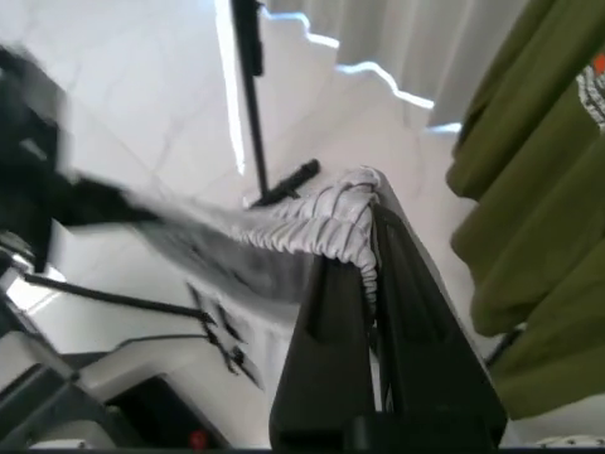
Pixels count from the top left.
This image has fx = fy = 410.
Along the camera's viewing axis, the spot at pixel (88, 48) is 148 cm out.
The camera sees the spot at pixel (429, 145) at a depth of 129 cm.
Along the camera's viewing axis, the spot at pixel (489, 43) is 107 cm out.
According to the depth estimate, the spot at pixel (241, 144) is 128 cm from the camera.
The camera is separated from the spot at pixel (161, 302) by 102 cm.
